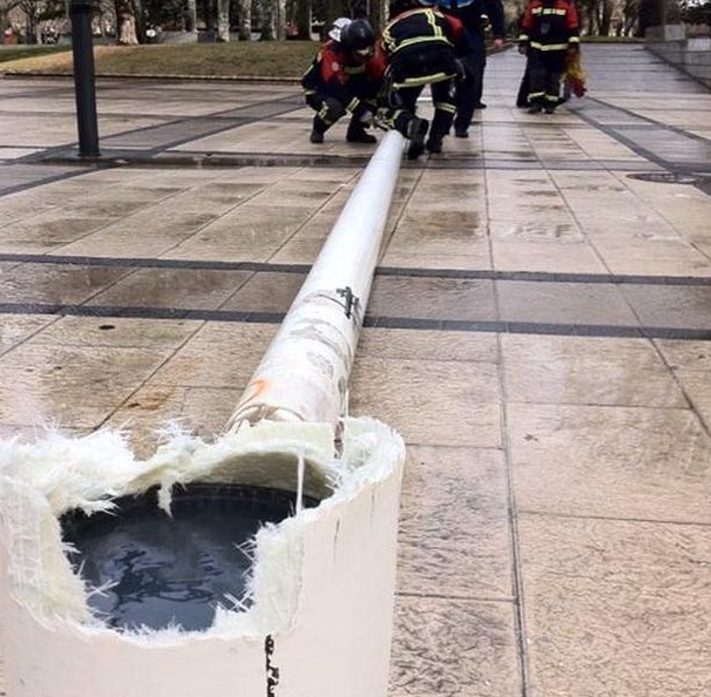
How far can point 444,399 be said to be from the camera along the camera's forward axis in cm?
425

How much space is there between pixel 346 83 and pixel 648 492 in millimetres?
9132

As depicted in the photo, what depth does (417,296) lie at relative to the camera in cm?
582

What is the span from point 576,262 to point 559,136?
8.06 metres

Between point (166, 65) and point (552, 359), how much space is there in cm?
2715

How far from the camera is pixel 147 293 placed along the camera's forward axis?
582 centimetres

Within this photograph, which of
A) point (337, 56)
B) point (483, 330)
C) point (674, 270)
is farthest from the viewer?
point (337, 56)

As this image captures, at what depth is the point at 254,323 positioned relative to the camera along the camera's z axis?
5.23 meters

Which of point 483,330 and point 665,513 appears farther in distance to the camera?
point 483,330

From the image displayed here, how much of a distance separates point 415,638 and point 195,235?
16.8ft

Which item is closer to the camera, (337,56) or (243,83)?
(337,56)

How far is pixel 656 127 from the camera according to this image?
51.9 feet

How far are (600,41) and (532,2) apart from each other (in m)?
26.9

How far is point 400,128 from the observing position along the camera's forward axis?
10.9m

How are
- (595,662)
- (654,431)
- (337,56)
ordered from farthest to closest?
(337,56) > (654,431) > (595,662)

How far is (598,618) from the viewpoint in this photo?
2.69 meters

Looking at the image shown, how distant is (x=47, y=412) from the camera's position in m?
4.03

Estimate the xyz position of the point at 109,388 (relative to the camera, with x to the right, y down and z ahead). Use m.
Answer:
(-0.99, 0.16, 4.33)

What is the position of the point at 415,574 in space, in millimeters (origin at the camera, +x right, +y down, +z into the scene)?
(162, 606, 2897)

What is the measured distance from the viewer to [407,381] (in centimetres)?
444

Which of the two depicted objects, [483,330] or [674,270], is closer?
[483,330]

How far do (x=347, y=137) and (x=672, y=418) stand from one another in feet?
31.1

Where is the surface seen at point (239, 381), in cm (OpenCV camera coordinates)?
(-47, 14, 440)
